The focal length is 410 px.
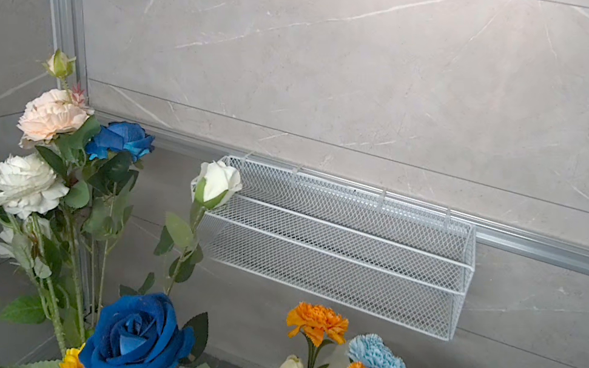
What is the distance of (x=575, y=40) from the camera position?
46.9 cm

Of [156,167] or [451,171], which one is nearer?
[451,171]

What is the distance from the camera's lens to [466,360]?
2.282 ft

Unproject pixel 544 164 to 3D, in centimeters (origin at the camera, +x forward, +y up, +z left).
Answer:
(53.5, 2.6, -35.9)

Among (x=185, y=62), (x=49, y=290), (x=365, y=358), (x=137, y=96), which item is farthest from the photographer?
(x=137, y=96)

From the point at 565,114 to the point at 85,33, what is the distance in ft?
2.710

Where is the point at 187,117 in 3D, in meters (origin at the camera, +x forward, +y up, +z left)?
(0.776, 0.114, 0.188)

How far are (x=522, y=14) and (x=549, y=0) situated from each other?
0.034 meters

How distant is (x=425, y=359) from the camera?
731mm

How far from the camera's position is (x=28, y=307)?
1.667ft

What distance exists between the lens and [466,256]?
0.562 meters

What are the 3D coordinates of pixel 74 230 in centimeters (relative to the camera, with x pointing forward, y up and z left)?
(54.8, -5.1, 26.2)

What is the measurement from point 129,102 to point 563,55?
0.741 meters

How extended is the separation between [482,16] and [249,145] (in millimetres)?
426

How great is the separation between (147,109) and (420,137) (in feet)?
1.677

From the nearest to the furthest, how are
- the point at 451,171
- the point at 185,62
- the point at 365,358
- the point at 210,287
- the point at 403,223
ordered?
the point at 365,358 → the point at 451,171 → the point at 403,223 → the point at 185,62 → the point at 210,287

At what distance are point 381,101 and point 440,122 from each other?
0.095 m

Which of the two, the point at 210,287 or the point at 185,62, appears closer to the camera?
the point at 185,62

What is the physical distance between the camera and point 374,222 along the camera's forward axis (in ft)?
2.168

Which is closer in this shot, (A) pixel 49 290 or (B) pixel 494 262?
(A) pixel 49 290

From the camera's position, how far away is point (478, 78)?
0.534 m

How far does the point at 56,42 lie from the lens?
2.625 feet

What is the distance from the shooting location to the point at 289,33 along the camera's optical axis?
2.083ft
